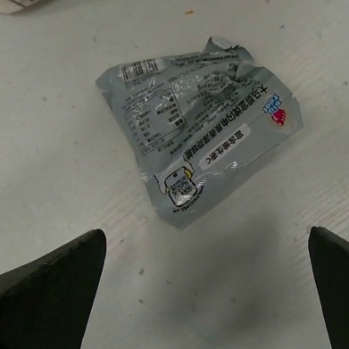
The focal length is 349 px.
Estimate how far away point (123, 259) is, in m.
0.187
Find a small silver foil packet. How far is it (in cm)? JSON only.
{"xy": [195, 125], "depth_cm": 17.9}
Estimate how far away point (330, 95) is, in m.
0.194
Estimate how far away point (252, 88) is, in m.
0.176
